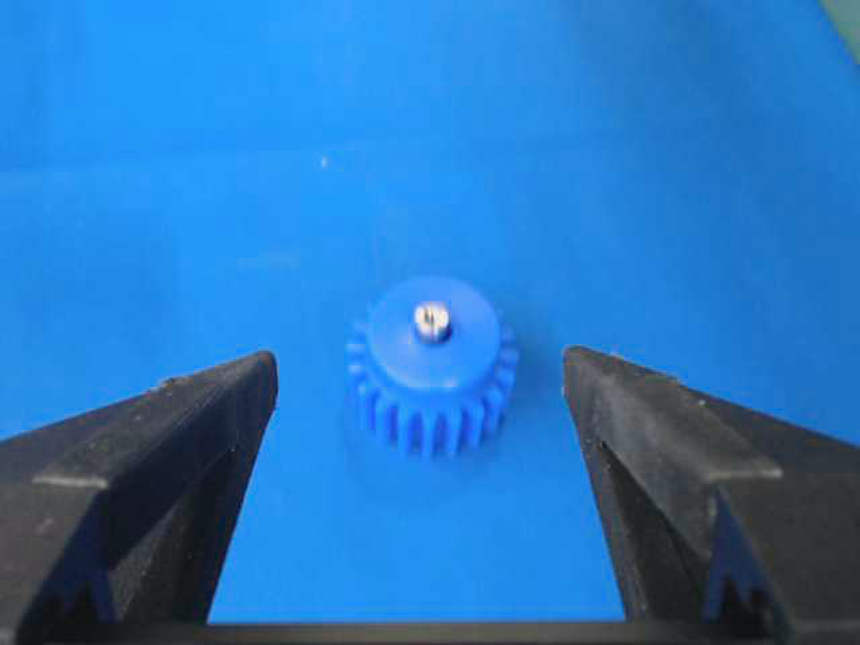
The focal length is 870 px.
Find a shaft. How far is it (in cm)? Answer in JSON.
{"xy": [430, 319], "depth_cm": 30.9}
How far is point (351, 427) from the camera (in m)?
0.340
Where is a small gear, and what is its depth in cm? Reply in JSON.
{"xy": [430, 367], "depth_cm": 30.5}
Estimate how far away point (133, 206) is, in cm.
39.5
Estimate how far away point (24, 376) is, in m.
0.347
